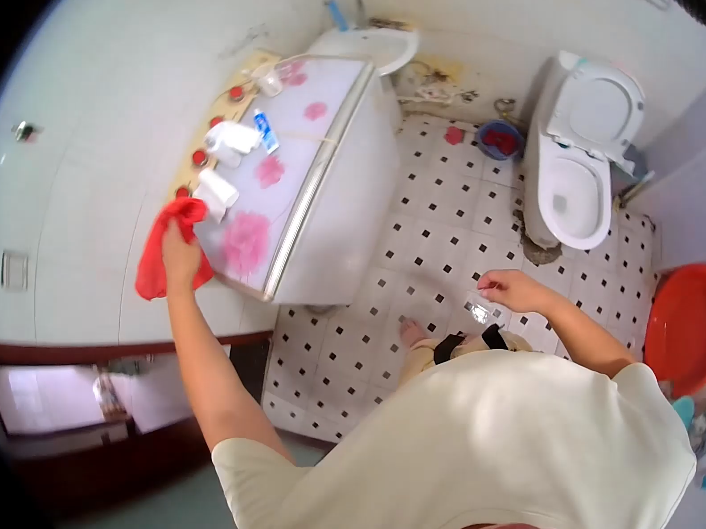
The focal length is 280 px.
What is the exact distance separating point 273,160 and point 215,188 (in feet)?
0.595

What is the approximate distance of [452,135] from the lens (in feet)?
4.372

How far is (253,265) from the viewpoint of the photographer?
2.114 feet

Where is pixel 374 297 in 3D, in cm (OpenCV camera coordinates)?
(10.7, 16.4, 136.4)

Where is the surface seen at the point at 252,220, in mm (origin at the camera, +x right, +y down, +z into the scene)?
(-256, -111, 656)

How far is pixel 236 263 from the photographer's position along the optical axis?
0.652 meters

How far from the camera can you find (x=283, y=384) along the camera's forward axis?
4.715 ft

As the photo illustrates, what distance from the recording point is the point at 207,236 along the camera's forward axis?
695mm

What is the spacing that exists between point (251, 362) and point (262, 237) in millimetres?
1149

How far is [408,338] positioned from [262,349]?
0.844 metres

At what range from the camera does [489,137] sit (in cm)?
124.2

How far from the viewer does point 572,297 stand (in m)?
1.027

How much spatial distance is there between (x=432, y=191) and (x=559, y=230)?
678 mm

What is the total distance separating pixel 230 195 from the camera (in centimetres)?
66.6

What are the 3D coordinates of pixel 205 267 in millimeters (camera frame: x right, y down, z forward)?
(-362, 7, 603)

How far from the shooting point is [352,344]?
1363 millimetres

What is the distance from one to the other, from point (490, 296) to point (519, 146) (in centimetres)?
122.0
